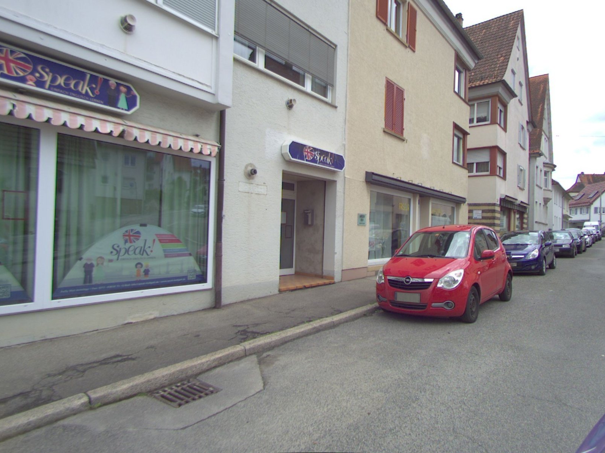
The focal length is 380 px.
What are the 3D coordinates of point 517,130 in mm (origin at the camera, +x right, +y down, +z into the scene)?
(14309, -6168, 24299)

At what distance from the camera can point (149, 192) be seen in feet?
19.1

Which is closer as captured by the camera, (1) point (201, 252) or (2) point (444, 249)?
(1) point (201, 252)

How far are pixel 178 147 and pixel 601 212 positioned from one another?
8119 centimetres

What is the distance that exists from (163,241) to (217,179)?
1.37 meters

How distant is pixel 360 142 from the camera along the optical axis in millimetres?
9914

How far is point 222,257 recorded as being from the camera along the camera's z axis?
21.1ft

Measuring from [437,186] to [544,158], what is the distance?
1047 inches

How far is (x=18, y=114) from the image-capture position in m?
4.25

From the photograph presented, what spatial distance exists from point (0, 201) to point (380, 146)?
28.5ft

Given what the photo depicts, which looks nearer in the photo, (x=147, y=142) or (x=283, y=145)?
(x=147, y=142)

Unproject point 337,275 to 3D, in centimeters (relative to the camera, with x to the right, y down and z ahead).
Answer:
(89, 115, 926)

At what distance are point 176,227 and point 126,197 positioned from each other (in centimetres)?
90

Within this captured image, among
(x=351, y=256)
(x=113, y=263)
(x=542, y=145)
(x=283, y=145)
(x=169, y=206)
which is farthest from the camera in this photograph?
(x=542, y=145)

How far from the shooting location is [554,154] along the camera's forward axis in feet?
122

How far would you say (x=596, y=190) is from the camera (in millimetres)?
66780

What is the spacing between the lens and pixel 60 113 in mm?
4546

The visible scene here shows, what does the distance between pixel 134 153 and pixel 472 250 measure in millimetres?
5567

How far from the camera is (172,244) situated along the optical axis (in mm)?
5977

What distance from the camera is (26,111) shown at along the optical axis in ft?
14.1

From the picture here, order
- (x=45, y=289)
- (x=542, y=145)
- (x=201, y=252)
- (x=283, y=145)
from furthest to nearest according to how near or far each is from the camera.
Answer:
(x=542, y=145), (x=283, y=145), (x=201, y=252), (x=45, y=289)

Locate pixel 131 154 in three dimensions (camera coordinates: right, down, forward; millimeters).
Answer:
(-2485, -1018, 5587)

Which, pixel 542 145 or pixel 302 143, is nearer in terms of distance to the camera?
pixel 302 143
